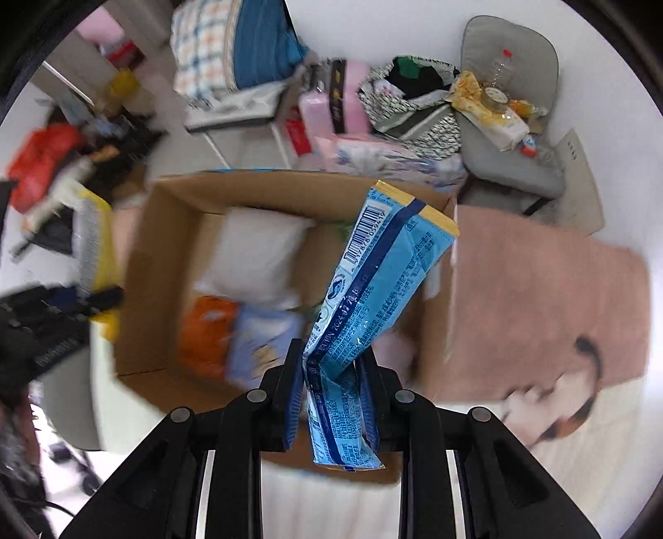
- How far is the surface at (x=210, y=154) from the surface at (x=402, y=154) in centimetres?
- 108.7 cm
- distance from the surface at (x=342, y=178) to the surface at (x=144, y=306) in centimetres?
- 27.7 cm
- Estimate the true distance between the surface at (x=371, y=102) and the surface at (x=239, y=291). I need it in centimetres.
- 67.7 cm
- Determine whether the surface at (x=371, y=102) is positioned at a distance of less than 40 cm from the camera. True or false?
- false
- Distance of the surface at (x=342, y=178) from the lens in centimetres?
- 20.7 cm
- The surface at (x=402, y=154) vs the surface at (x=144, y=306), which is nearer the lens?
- the surface at (x=144, y=306)
